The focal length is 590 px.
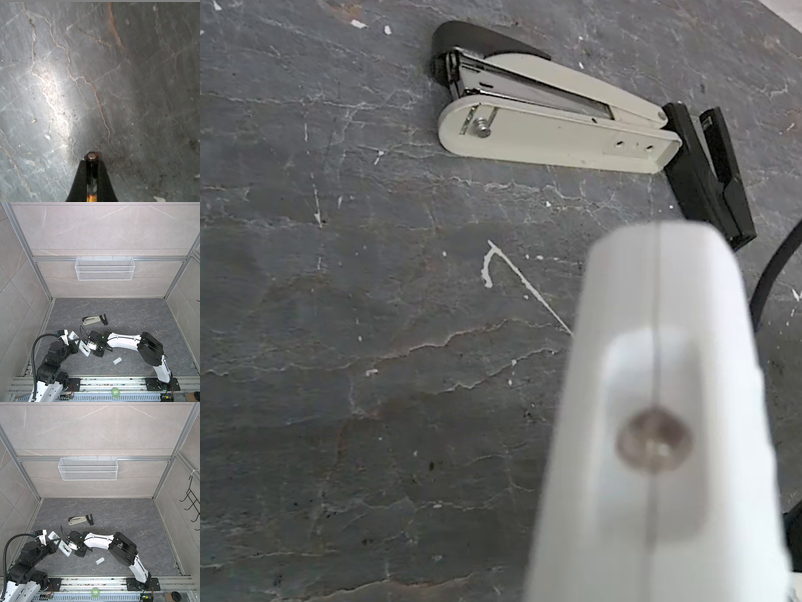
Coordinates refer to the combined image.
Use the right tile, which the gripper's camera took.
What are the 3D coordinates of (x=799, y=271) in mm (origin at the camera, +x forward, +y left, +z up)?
(429, -236, 23)

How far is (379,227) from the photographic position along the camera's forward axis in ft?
1.015

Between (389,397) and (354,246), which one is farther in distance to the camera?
(354,246)

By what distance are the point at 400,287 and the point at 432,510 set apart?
0.312 feet

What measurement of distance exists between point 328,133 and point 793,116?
0.411m

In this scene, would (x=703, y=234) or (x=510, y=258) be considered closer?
(x=703, y=234)

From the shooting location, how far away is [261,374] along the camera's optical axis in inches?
10.56

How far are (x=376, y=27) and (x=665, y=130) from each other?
0.571 feet

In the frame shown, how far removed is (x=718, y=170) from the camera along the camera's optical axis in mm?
395

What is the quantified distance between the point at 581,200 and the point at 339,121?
130 mm

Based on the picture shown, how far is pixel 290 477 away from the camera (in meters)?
0.257

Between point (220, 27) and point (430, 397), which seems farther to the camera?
point (220, 27)

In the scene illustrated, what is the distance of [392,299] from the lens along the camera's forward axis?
29.8cm

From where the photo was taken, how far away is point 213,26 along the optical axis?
1.045 feet

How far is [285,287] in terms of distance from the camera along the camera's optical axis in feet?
0.932

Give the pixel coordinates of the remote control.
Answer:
[656, 527]

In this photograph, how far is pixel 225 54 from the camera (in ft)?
1.034

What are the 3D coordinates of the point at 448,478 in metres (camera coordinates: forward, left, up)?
(0.275, 0.019, -0.071)
